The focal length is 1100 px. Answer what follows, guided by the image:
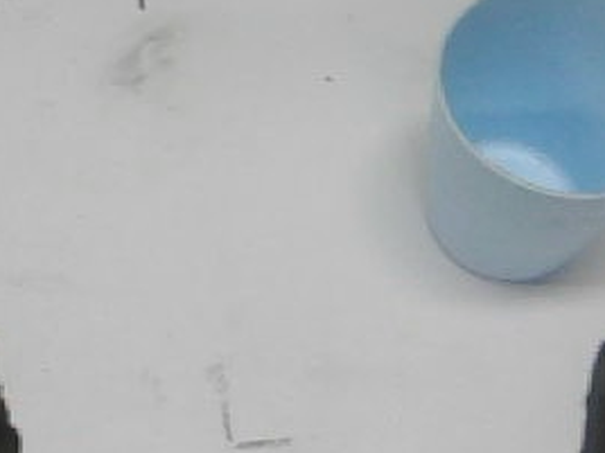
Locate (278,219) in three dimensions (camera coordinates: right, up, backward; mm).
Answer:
(-8, 2, -384)

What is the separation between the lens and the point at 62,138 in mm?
393

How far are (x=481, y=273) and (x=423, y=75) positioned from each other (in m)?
0.09

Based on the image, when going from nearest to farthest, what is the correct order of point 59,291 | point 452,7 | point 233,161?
point 59,291 → point 233,161 → point 452,7

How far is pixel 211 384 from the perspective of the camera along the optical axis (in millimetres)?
355

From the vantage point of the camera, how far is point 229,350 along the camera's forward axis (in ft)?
1.18

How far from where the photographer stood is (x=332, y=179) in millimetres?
393

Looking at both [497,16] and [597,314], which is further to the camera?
[597,314]

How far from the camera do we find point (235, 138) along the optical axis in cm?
39.7

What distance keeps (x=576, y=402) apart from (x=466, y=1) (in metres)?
0.16

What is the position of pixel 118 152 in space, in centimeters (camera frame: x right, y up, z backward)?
(-6.5, 2.6, -39.1)

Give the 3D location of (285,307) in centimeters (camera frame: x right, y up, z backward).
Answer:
(-0.6, -2.7, -36.9)

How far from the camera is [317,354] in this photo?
0.36m

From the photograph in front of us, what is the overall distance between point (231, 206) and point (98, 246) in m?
0.05

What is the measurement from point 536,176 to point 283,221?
9.3cm

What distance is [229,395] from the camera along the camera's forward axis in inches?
13.94

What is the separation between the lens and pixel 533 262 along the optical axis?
35.8 centimetres

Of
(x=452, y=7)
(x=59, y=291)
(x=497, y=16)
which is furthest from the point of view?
(x=452, y=7)

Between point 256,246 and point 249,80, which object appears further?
point 249,80

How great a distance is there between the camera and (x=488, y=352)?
367mm

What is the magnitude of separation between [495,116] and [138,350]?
145 millimetres

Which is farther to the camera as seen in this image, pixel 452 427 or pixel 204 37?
pixel 204 37

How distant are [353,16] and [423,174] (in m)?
0.07
